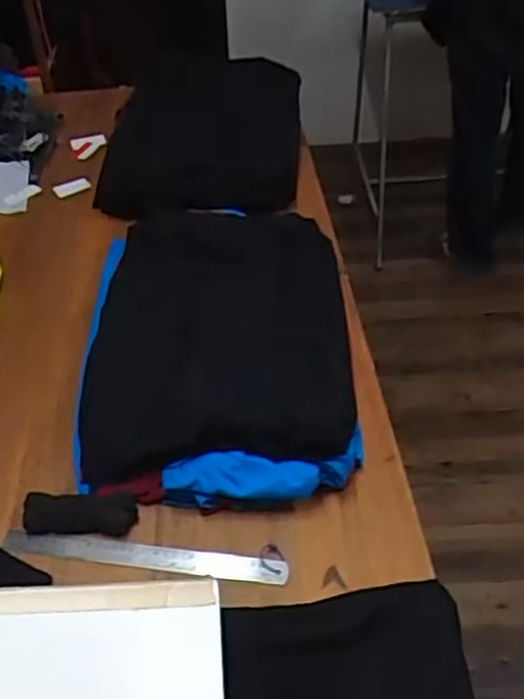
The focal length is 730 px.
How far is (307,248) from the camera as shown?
1.176 meters

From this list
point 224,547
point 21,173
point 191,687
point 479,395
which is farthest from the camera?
point 479,395

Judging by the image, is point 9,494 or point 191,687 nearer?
point 191,687

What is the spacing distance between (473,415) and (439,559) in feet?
1.632

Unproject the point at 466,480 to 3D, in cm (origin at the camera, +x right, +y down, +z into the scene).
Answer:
(51.0, 32.9, 186.3)

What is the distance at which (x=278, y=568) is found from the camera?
31.36 inches

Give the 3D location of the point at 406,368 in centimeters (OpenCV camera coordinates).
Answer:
(42.5, 5.7, 219.1)

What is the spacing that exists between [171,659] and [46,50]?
4.944 ft

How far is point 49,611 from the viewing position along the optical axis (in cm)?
58.2

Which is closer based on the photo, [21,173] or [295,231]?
[295,231]

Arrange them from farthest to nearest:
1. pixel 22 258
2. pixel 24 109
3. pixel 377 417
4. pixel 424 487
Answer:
pixel 424 487 → pixel 24 109 → pixel 22 258 → pixel 377 417

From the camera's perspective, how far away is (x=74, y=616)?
58.1cm

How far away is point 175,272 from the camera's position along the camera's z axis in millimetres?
1151

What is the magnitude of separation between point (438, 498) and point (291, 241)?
91.9 centimetres

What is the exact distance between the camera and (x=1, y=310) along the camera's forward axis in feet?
3.588

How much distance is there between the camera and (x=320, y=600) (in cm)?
76.3

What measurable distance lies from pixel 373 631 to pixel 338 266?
62.3 centimetres

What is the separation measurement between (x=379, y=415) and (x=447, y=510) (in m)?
0.919

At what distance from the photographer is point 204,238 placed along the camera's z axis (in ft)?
3.847

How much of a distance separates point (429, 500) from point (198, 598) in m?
1.304

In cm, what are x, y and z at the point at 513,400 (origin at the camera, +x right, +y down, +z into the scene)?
(69.8, 14.2, 208.1)

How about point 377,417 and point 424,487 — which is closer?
point 377,417

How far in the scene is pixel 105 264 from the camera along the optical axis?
44.19 inches
